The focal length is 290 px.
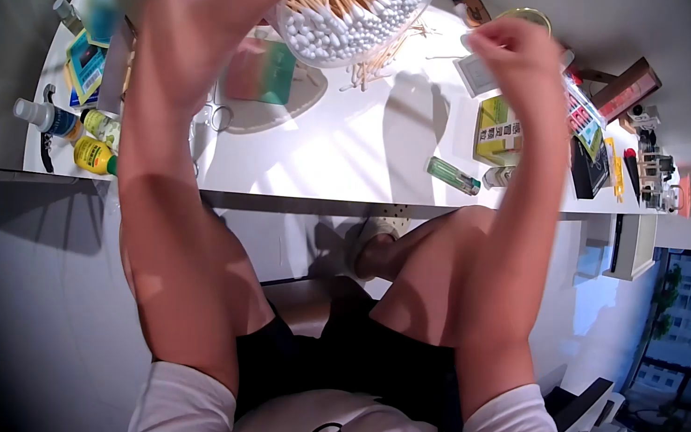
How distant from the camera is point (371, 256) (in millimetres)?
628

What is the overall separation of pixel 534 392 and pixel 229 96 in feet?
1.361

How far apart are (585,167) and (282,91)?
1.815ft

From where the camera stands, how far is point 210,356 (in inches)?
7.23

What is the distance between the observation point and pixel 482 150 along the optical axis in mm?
360

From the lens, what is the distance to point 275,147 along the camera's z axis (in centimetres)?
29.7

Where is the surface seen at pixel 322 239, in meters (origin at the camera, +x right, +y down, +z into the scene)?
(-0.058, 0.058, 0.701)

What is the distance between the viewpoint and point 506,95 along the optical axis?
17.4 centimetres

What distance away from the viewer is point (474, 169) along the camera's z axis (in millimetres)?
364

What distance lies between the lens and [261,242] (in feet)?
2.145

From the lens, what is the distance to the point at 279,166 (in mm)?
301

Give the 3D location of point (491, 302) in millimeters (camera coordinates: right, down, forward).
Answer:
(127, 80, 223)

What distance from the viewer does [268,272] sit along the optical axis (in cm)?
66.0

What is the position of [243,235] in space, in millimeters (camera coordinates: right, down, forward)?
(-239, 49, 642)
